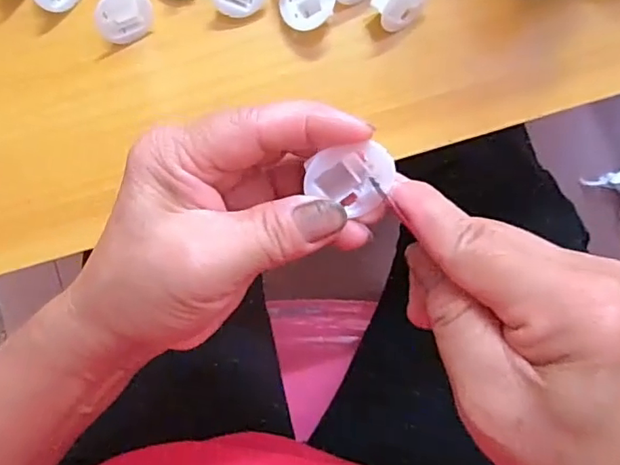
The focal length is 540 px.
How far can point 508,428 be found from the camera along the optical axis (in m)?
0.18

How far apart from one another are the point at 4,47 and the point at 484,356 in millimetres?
295

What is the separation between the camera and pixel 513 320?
0.608 feet

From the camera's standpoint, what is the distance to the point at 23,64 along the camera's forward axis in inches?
11.33

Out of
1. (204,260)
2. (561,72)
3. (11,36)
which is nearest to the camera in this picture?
(204,260)

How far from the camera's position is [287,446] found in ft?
1.20

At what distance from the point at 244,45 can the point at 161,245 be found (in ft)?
0.55

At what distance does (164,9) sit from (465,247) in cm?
21.7

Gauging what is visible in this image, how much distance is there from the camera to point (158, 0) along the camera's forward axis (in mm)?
294

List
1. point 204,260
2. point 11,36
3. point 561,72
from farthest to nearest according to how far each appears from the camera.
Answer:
point 561,72 → point 11,36 → point 204,260

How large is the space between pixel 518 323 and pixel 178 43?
0.22 metres

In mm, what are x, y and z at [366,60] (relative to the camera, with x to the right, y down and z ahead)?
(31, -99, 308)

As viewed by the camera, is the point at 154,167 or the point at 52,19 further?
the point at 52,19

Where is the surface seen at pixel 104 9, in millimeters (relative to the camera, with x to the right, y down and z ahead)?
(-113, -123, 272)

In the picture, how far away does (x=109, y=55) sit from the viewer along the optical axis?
0.29 m

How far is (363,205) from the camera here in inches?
8.23

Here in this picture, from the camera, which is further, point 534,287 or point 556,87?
point 556,87

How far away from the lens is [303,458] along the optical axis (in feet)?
1.16

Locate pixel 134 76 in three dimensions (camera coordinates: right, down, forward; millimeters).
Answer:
(-102, -91, 295)

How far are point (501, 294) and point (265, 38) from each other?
0.19 m

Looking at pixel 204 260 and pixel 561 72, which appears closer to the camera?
pixel 204 260

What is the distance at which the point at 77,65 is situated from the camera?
292 millimetres
